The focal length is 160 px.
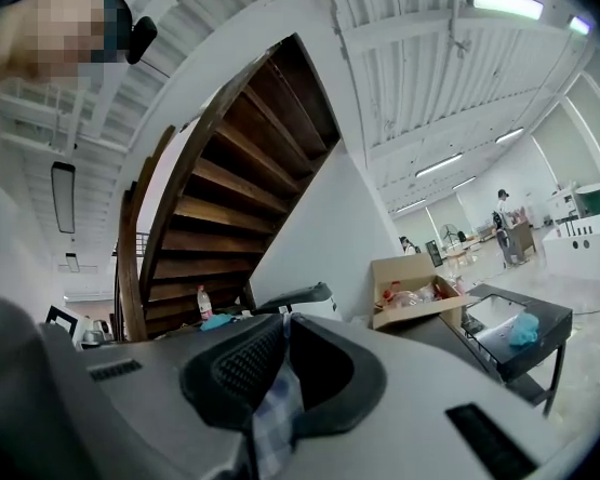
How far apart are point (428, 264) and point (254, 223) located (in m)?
1.674

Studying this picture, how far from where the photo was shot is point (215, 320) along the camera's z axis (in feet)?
2.401

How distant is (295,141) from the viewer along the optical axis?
4.596 ft

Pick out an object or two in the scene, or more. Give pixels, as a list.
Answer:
- cloth (275, 408)

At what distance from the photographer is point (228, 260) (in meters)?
1.675

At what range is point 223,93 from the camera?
2.192 feet

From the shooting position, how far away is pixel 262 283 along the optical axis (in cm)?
198.5

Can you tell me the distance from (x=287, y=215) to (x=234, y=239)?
653 millimetres

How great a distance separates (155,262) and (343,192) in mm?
1785

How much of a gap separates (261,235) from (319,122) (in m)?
1.360

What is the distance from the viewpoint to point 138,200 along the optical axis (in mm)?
884

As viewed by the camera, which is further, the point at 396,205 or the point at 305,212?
the point at 396,205

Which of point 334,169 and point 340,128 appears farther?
point 334,169

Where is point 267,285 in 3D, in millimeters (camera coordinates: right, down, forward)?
(-396, 570, 1956)

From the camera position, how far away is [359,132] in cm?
147.9

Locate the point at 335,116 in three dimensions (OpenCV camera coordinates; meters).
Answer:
(0.321, -1.062, 1.203)

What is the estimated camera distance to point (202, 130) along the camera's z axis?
70.2cm

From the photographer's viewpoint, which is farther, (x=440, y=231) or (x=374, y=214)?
(x=440, y=231)
